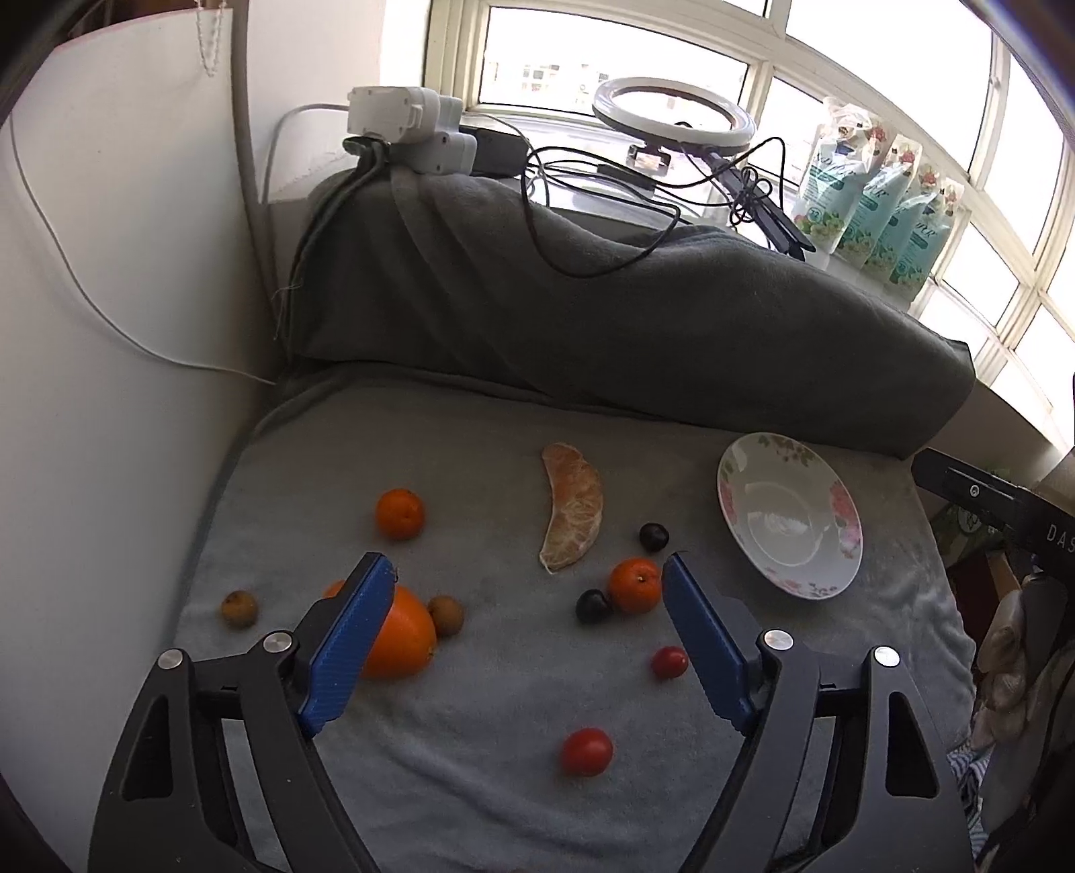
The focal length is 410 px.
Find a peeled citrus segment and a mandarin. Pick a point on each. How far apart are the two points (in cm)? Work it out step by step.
Peeled citrus segment: at (573, 510), depth: about 30.4 cm
Mandarin: at (634, 585), depth: about 25.8 cm
Offset across the image: about 5.8 cm
Depth offset = 30.4 - 25.8 = 4.6 cm
Distance = sqrt(offset across the image^2 + depth offset^2) = sqrt(5.8^2 + 4.6^2) = 7.4 cm
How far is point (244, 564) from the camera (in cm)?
26.1
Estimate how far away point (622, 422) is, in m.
0.405
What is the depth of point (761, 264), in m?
0.272
